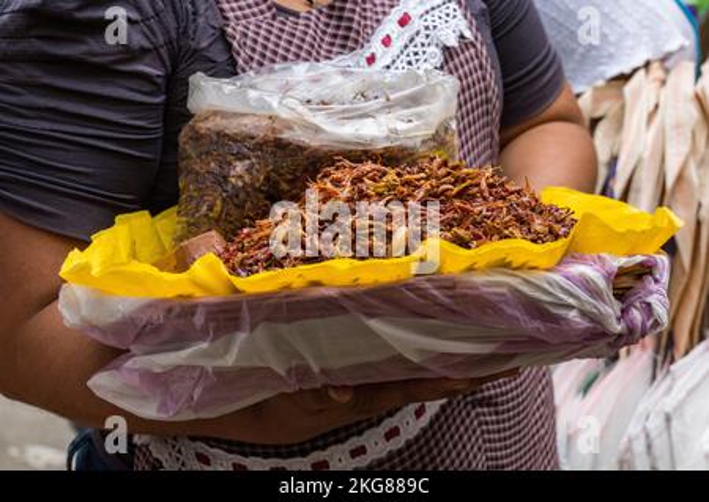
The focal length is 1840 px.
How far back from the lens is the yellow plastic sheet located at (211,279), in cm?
Somewhere near 148 cm.
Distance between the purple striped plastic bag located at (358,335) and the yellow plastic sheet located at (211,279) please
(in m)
It comes to 0.13 m.
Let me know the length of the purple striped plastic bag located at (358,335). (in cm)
Roughly 49 cm.
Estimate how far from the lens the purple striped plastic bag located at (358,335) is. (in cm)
Depth: 150 cm.
